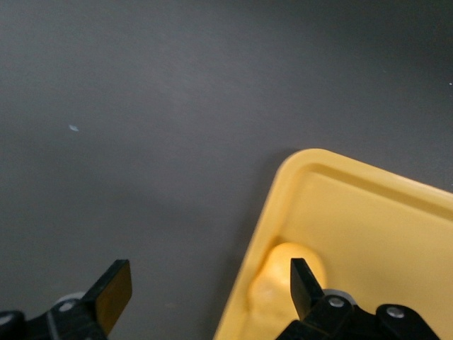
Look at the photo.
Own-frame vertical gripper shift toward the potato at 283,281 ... Down
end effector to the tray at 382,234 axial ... 117 mm
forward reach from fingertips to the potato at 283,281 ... 91 mm
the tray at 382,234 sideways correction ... Right by 169 mm
